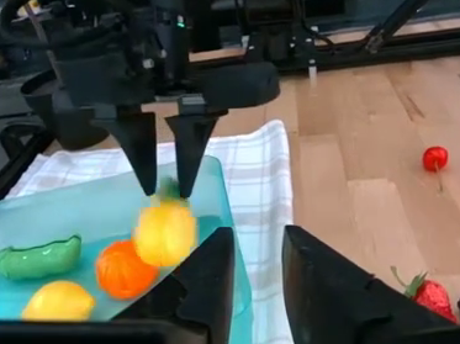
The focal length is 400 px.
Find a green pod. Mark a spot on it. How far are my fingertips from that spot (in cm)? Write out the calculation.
Where the fingertips would meet: at (260, 246), depth ≈ 11.0 cm
Green pod: at (36, 258), depth ≈ 36.3 cm
Forward = object depth − fingertip depth = 36.3 − 11.0 = 25.3 cm
Right of the fingertips ≈ -18.1 cm
Down from the fingertips ≈ 5.5 cm
Straight-line distance = √(forward² + right² + down²) = √(25.3² + (-18.1)² + 5.5²) = 31.6 cm
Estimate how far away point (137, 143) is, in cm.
32.6
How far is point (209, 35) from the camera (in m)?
0.995
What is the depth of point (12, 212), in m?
0.385
